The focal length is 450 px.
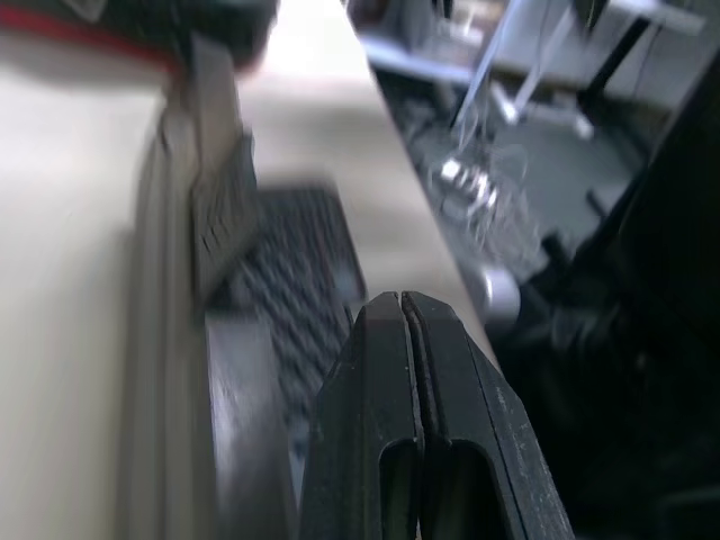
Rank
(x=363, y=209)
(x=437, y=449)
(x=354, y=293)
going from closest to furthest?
(x=437, y=449) → (x=354, y=293) → (x=363, y=209)

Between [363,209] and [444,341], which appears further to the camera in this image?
[363,209]

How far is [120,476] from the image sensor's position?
0.454 ft

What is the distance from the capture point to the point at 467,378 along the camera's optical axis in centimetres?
6.7

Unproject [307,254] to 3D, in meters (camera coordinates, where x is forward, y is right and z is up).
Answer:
(0.207, -0.025, 0.007)

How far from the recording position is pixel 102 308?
17.3cm

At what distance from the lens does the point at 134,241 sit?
0.637 ft

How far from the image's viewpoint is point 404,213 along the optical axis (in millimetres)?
281

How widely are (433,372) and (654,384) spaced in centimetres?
28.0

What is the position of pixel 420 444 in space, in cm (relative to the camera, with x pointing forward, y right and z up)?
(5.8, 0.8, -2.3)

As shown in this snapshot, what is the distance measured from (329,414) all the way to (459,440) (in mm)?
18

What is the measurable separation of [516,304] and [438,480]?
0.378 metres

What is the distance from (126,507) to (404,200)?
0.220 metres

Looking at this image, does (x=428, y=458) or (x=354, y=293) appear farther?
(x=354, y=293)

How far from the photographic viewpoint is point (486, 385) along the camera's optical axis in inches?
2.63

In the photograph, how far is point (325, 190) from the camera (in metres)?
0.243

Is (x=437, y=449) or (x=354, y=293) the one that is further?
(x=354, y=293)

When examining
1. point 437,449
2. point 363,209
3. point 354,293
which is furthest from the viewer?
point 363,209

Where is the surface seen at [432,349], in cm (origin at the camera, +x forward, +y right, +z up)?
(7.0, 1.1, -1.3)

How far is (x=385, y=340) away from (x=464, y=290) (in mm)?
189

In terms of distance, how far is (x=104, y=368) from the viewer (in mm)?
159

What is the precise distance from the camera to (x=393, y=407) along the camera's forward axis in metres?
0.061
